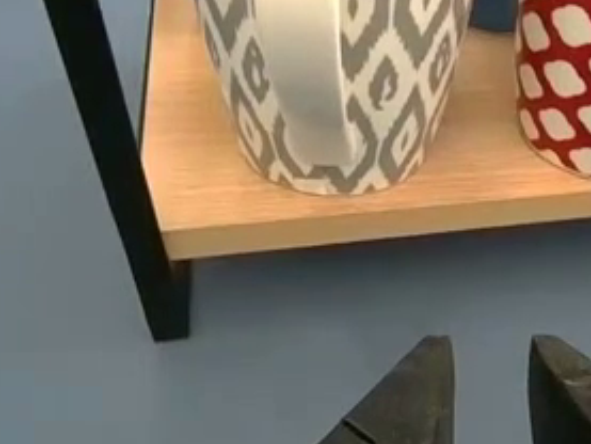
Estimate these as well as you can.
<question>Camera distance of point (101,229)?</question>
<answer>The depth is 28.3 centimetres.</answer>
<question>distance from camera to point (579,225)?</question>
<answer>The camera is 27.1 centimetres from point (579,225).</answer>
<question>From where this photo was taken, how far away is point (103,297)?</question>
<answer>Estimated at 25.5 centimetres.</answer>
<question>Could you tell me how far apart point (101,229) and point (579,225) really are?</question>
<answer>Around 18.9 centimetres.</answer>
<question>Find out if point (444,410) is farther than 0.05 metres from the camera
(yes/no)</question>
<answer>yes</answer>
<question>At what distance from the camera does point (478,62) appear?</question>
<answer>That's 28.6 centimetres.</answer>
